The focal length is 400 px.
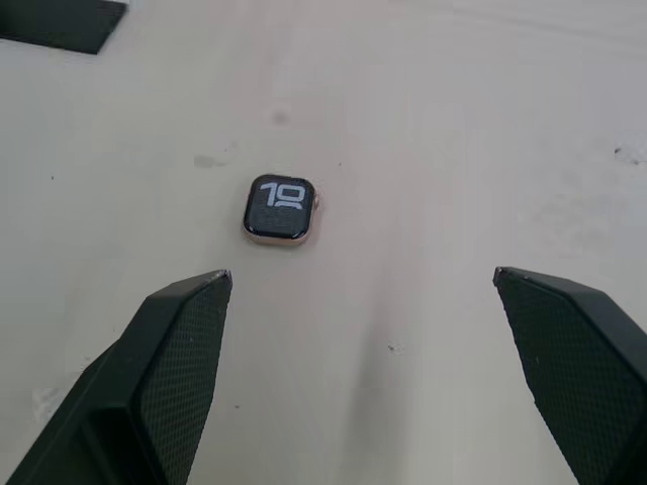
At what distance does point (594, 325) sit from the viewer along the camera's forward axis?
0.066 m

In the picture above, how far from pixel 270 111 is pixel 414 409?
0.184 m

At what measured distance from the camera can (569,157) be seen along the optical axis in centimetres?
24.2

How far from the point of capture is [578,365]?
0.228ft

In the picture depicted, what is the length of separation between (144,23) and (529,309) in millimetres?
310

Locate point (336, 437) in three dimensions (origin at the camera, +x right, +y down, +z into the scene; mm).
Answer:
(5, 78, 157)

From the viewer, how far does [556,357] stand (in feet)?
0.249

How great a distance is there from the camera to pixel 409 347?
0.178m

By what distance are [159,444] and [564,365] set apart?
7.2cm

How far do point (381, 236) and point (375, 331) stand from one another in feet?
0.166

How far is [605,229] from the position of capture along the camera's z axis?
21.8 centimetres

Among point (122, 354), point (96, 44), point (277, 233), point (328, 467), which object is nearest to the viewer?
point (122, 354)

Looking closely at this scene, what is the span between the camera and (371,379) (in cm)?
17.1

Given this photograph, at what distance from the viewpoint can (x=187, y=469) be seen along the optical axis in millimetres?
71

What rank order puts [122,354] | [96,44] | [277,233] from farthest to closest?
[96,44], [277,233], [122,354]

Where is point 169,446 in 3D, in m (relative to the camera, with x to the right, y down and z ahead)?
(-0.025, 0.033, 0.064)

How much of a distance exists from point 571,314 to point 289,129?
196mm

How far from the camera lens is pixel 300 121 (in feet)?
0.793

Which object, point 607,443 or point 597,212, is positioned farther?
point 597,212

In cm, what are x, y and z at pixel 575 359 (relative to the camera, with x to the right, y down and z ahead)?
(4.5, 2.1, 7.0)

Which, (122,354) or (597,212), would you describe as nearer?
(122,354)

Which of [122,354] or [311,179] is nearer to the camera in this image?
[122,354]
